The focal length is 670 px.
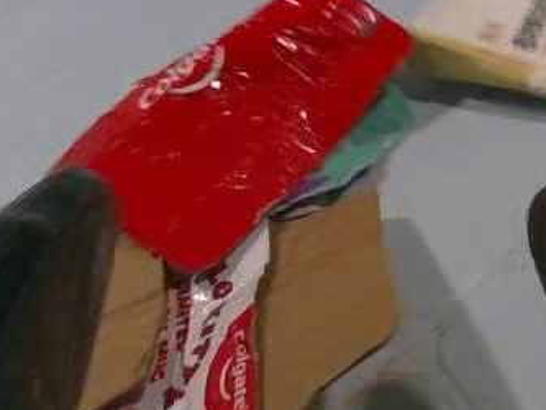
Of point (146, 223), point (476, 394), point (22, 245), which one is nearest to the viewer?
point (22, 245)

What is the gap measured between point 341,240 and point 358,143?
49mm

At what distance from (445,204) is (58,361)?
13.9 cm

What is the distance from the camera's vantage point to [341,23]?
0.221 m

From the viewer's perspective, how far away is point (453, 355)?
161mm

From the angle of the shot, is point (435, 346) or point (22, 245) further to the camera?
point (435, 346)

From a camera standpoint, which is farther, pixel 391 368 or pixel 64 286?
pixel 391 368

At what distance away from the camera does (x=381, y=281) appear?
165mm

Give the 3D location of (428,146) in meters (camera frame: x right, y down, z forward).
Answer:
(0.049, -0.019, 0.211)

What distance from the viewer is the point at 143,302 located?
0.185m

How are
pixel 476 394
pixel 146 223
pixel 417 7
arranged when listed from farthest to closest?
pixel 417 7 → pixel 146 223 → pixel 476 394

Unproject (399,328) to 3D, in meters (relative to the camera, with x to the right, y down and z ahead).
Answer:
(0.032, 0.031, 0.169)

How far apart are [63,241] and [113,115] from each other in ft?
0.502

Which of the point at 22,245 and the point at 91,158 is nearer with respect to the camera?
the point at 22,245

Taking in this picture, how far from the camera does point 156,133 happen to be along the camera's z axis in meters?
0.211

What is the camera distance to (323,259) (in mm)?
176

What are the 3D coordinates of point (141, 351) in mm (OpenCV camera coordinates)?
(-33, 37, 173)

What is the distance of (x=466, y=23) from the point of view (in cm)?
23.1

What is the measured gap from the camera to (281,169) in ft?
0.678

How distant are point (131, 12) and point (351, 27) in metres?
0.164

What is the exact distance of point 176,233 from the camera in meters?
0.194

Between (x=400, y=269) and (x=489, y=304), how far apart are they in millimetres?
25

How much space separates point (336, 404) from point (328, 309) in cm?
2.2
